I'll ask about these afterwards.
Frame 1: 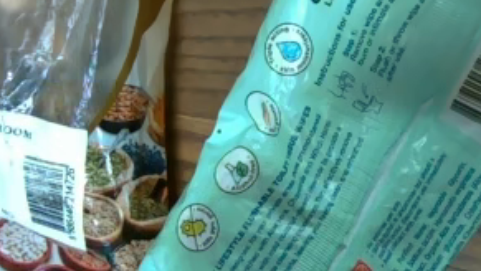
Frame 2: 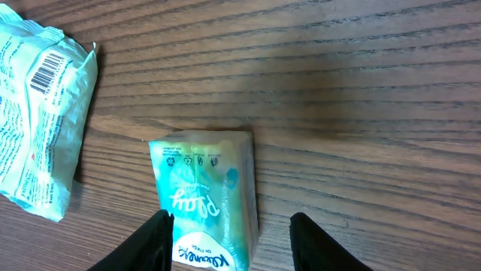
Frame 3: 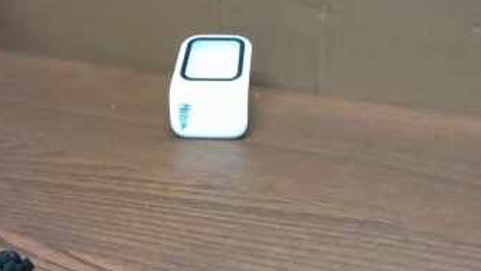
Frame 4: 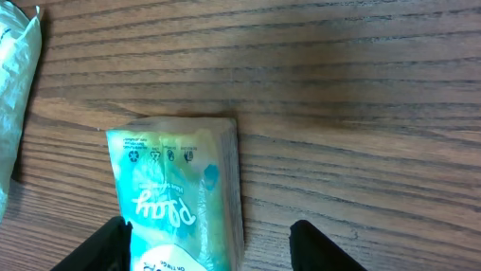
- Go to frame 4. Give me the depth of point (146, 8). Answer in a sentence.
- I'd say 132 millimetres.
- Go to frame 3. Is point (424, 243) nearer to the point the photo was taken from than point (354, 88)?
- Yes.
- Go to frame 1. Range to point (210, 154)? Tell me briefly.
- Roughly 151 millimetres.
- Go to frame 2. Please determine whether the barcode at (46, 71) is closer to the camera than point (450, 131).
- No.
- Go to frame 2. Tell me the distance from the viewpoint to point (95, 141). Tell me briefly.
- Looks like 170 millimetres.
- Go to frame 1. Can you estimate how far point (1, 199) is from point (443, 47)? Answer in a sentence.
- I'd say 136 millimetres.
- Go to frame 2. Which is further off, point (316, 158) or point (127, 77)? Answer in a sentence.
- The farther one is point (127, 77).
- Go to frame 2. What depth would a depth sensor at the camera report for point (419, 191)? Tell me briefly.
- Around 120 millimetres.
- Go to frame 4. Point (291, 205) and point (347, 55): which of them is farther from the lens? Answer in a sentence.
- I think point (291, 205).
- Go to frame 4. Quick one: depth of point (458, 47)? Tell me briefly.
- Approximately 113 millimetres.
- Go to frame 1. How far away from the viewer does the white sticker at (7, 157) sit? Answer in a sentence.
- It's about 162 millimetres away.
